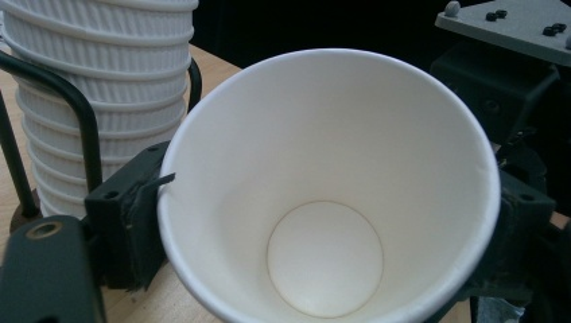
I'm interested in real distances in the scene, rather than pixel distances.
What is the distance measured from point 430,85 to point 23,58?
14.8 centimetres

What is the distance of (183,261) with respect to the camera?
6.1 centimetres

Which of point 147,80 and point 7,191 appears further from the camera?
point 7,191

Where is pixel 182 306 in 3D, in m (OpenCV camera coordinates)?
(-0.064, 0.091, 0.182)

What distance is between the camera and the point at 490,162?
0.06 metres

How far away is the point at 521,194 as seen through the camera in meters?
0.06

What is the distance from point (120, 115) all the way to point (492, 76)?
0.16 meters

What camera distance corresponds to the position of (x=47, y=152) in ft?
0.46

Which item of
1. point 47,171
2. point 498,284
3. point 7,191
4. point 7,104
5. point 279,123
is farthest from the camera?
point 7,104

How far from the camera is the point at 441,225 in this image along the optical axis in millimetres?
73

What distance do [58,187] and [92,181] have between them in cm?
3.0

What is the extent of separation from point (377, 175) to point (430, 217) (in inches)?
0.86

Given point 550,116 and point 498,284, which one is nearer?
point 498,284

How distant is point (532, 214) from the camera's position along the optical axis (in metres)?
0.06

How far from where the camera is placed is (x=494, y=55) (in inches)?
4.95

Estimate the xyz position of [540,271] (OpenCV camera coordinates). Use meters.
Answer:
(0.054, 0.023, 0.061)

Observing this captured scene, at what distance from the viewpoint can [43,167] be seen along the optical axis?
0.15m

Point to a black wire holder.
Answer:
(84,121)
